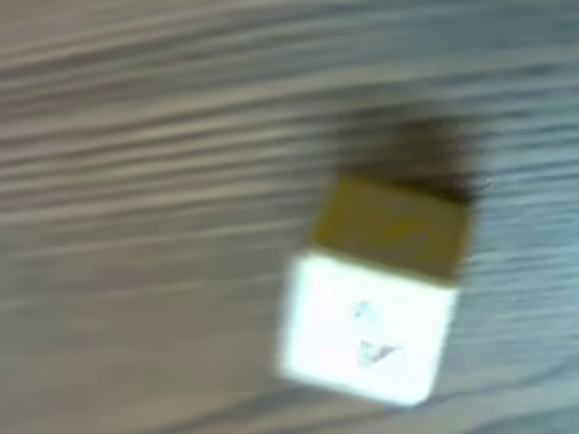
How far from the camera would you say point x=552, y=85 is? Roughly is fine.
Looks like 17 cm.
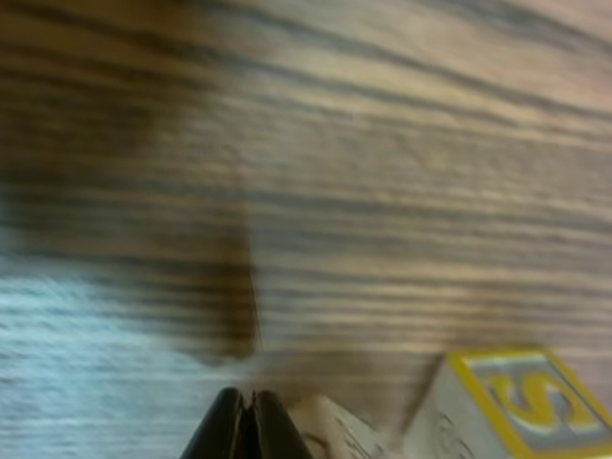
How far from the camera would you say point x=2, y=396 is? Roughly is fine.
Looks like 9 cm.
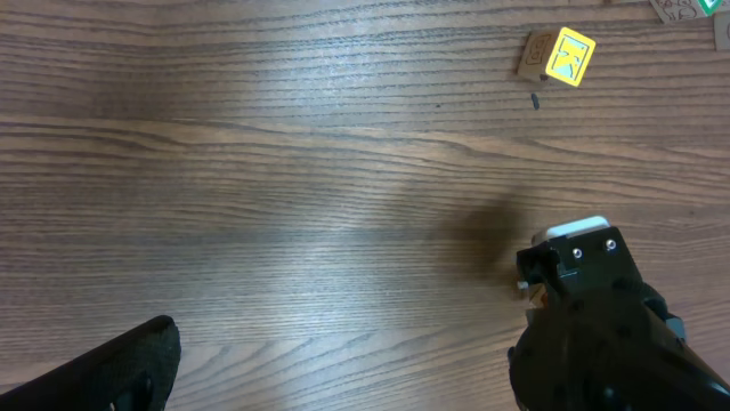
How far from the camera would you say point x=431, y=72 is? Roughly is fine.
Looks like 25 cm.
